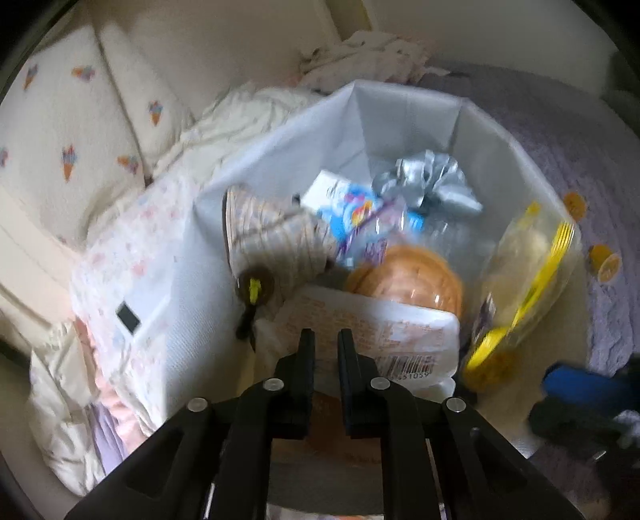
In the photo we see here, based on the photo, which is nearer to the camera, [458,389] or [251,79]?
[458,389]

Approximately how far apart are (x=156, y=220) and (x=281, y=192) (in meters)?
0.207

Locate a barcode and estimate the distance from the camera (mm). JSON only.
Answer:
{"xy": [408, 367], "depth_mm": 110}

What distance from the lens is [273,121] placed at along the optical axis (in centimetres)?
33.9

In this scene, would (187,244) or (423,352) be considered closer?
(423,352)

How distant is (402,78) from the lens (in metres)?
0.500

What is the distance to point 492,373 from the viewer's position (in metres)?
0.129

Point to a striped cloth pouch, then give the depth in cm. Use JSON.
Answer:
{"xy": [268, 239], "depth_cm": 14.9}

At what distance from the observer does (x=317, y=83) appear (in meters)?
0.550

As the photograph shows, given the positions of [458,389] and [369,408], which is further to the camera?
[458,389]

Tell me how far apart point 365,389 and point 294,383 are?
0.024 meters

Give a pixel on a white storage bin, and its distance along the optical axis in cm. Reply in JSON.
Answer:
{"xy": [404, 116], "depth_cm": 18.4}

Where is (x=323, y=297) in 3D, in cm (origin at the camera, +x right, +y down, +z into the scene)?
(-0.1, 1.5, 14.4)

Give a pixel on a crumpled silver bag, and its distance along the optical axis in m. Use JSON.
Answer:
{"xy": [428, 180], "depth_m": 0.191}

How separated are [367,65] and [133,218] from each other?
26.23 inches

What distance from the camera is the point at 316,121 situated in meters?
0.183

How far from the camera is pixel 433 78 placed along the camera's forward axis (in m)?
0.548

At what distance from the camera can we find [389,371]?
0.110 meters

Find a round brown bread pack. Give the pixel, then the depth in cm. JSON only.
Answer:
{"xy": [404, 280], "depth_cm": 14.5}

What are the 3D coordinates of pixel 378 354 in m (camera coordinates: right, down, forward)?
(0.027, 0.041, 0.116)

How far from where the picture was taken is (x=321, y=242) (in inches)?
6.03

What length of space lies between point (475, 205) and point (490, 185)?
26 millimetres
